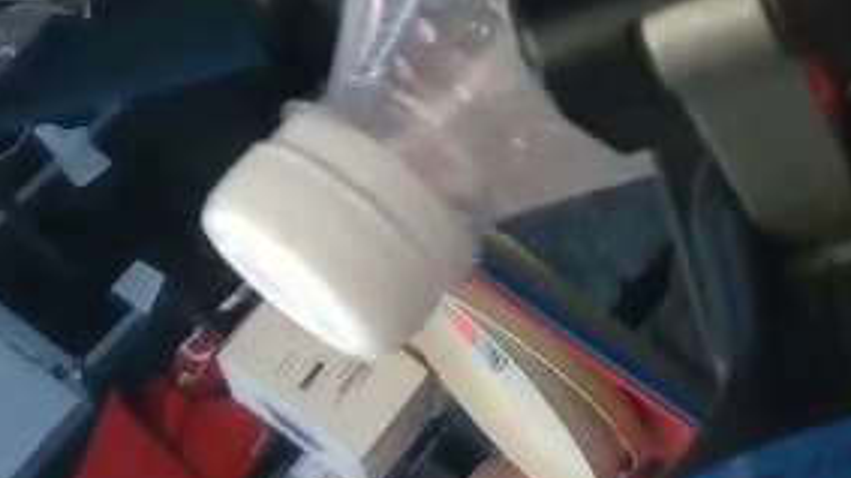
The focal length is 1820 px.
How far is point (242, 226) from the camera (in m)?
0.221
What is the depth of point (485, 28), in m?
0.200
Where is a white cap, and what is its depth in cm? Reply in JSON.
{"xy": [326, 223], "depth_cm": 21.4}
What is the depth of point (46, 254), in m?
4.249
